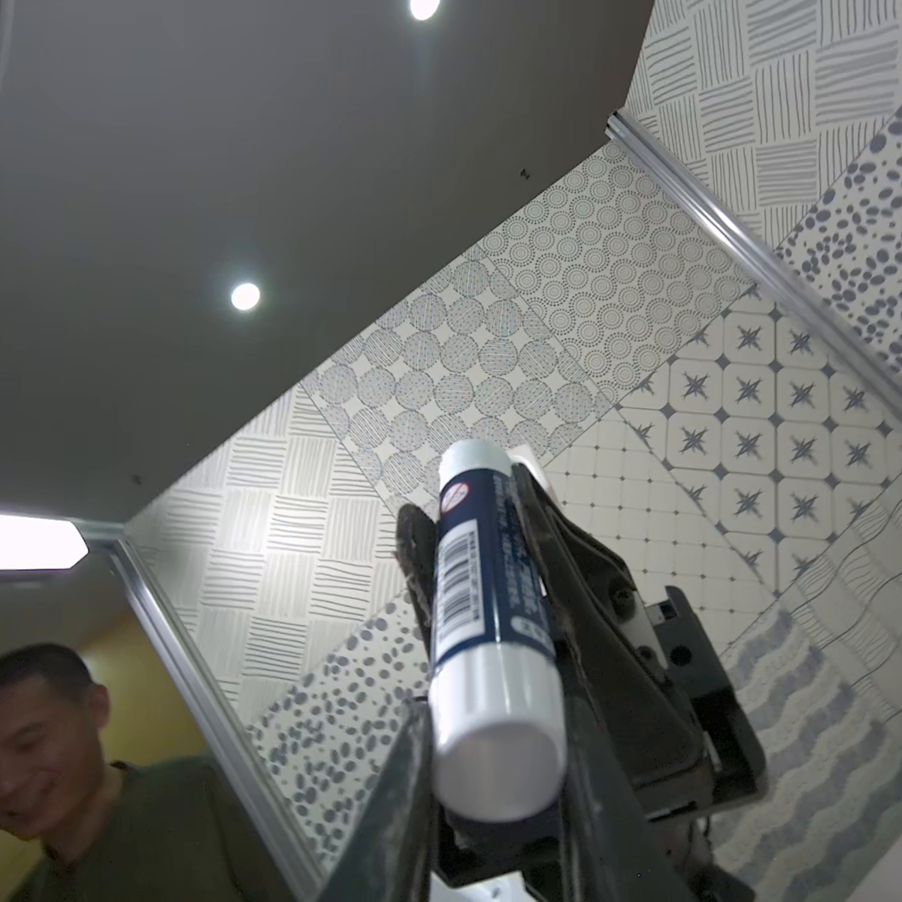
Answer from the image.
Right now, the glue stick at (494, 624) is 21 mm from the gripper tips.
